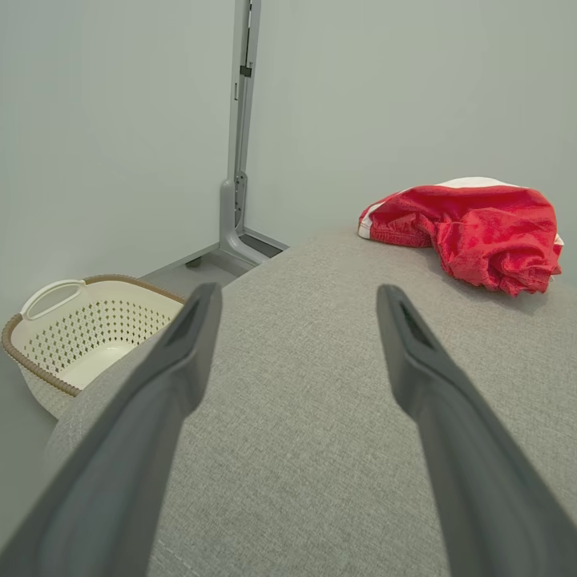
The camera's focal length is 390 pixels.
The red garment at (x=484, y=219) — how long is it? Measure in centimetres. Answer in JSON.
=> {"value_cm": 20.0}
